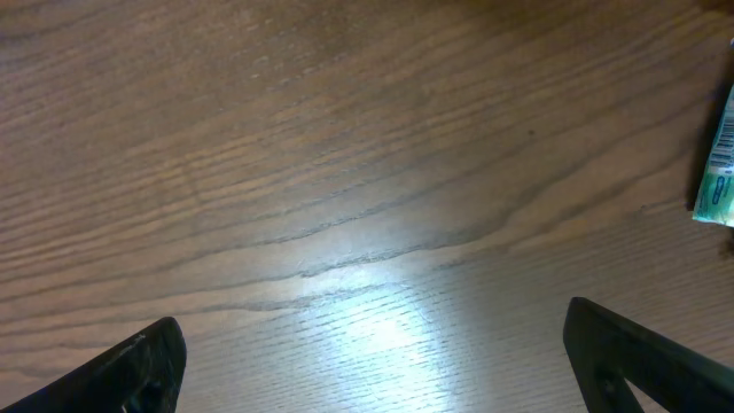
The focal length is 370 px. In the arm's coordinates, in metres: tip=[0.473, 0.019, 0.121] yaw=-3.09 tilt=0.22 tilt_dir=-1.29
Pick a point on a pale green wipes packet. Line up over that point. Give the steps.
Pale green wipes packet: pixel (715, 202)
Spot straight below the gripper: (375, 217)
Gap right in the picture ≈ 0.181 m
Gap up in the picture ≈ 0.014 m
Picture right, in the arm's axes = (cos(yaw), sin(yaw)) = (cos(-3.09), sin(-3.09)) = (-0.999, -0.052)
Picture up, in the arm's axes = (-sin(yaw), cos(yaw)) = (0.052, -0.999)
Move = gap right × picture right + gap up × picture up = 0.181 × (-0.999, -0.052) + 0.014 × (0.052, -0.999) = (-0.180, -0.023) m
New position = tip + move = (0.473, 0.019) + (-0.180, -0.023) = (0.293, -0.004) m
Length of the move = √((-0.180)² + (-0.023)²) = 0.181 m
Already lined up (within 0.02 m)? 0.181 ≥ 0.02, so no
